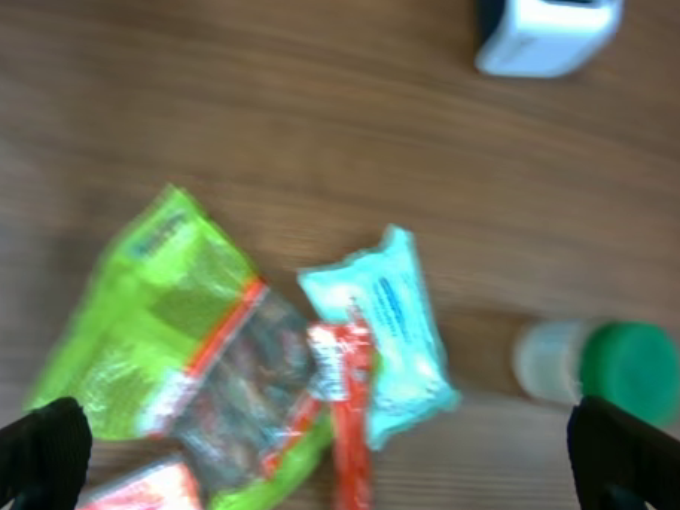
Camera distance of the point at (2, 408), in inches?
About 10.4 in.
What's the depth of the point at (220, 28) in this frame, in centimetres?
About 32.7 cm.
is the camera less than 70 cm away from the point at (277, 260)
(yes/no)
Yes.
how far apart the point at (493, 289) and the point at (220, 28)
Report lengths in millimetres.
About 270 mm.
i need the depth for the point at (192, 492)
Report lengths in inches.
About 10.4 in.
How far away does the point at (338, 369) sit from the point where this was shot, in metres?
About 0.282 m.
